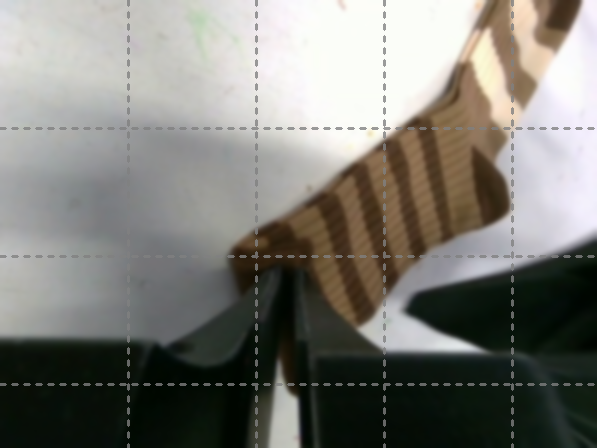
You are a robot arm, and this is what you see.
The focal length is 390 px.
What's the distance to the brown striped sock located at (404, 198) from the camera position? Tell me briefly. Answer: About 0.205 m.
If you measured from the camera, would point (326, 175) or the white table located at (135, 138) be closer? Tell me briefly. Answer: The white table located at (135, 138) is closest.
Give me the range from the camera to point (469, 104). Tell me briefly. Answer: The depth is 0.219 m.
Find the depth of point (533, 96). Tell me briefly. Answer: It's 0.282 m away.
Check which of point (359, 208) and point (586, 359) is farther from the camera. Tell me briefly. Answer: Point (359, 208) is farther.
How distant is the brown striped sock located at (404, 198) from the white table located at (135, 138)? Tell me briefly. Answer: About 0.136 m apart.
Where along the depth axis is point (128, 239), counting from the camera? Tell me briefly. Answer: Looks like 0.125 m.
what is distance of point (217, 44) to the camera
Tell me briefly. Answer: Roughly 0.130 m from the viewpoint.
